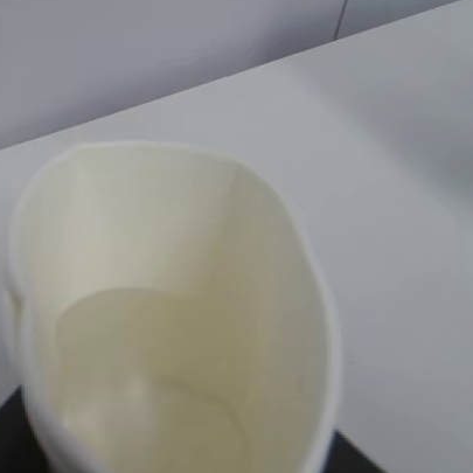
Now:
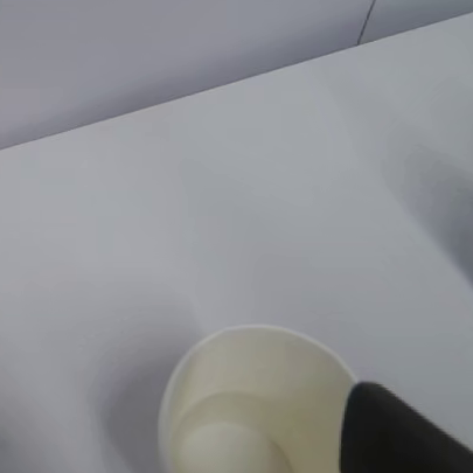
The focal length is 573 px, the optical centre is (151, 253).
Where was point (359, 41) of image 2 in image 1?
[335, 36]
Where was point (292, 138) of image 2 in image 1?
[273, 136]
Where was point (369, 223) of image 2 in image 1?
[361, 220]
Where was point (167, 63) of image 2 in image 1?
[138, 66]
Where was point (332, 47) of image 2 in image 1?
[307, 45]
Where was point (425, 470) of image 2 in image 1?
on the gripper
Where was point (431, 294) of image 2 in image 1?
[433, 291]
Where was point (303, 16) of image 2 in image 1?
[276, 13]
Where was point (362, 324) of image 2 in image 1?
[362, 326]
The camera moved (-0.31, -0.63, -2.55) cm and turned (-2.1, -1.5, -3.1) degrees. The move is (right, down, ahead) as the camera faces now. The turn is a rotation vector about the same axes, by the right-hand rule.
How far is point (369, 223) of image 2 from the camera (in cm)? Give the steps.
In image 1: (361, 220)
Lens distortion: small
With the camera's turn undone = (361, 220) rotated by (2.1, 1.5, 3.1) degrees = (381, 210)
Shift in y = 210 - 223 = -13 px
Pixels from centre = 210 - 253 = -43 px
Depth = (focal length · move down - pixels from centre · move ahead) / shift = (573 · (-0.63) - (-43) · (-2.55)) / (-13) = (-360.99 - 109.65) / (-13) = -470.64 / (-13) = 36.2 cm
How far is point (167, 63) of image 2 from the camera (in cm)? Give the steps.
In image 1: (138, 66)
Lens distortion: small
With the camera's turn undone = (138, 66) rotated by (2.1, 1.5, 3.1) degrees = (164, 42)
Shift in y = 42 - 63 = -21 px
Pixels from centre = 42 - 253 = -211 px
Depth = (focal length · move down - pixels from centre · move ahead) / shift = (573 · (-0.63) - (-211) · (-2.55)) / (-21) = (-360.99 - 538.05) / (-21) = -899.04 / (-21) = 42.8 cm
